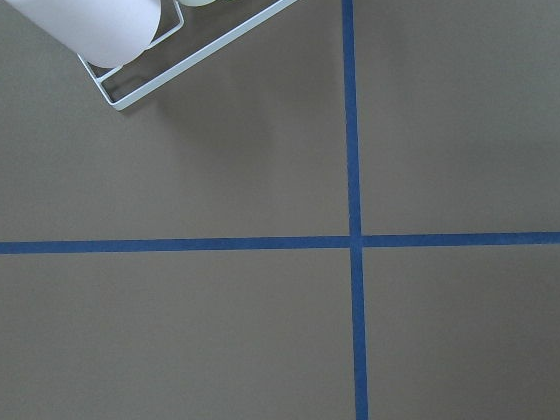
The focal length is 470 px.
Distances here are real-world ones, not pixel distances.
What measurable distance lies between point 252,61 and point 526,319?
0.314 meters

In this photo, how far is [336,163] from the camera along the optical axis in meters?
0.393

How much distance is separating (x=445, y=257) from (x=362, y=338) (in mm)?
95

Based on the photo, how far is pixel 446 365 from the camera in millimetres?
367

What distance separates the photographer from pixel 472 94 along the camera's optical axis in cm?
39.4

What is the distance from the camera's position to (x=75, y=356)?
0.387 meters

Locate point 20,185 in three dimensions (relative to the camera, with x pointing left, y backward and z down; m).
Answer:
(0.225, -0.408, -0.021)

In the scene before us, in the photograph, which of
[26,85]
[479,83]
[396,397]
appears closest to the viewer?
[396,397]

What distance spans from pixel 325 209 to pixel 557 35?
0.832ft

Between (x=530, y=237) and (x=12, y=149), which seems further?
(x=12, y=149)

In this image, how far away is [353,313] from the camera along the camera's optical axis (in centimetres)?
37.7

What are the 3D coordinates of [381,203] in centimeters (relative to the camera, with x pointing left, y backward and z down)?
(-8.5, -38.7, -0.5)

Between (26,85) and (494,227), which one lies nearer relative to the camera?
(494,227)

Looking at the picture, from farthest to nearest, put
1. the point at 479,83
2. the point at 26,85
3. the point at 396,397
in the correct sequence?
the point at 26,85 → the point at 479,83 → the point at 396,397

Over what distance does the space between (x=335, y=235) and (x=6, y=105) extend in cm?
31.3

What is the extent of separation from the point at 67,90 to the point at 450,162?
1.115ft

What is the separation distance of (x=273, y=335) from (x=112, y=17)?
25.9cm

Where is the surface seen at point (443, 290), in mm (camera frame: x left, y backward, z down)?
(-133, -375, 65)

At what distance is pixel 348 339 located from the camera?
1.230ft

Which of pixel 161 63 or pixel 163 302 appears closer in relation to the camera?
pixel 163 302

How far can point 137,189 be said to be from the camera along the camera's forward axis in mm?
402

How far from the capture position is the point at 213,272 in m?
0.388

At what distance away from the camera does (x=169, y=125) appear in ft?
1.336
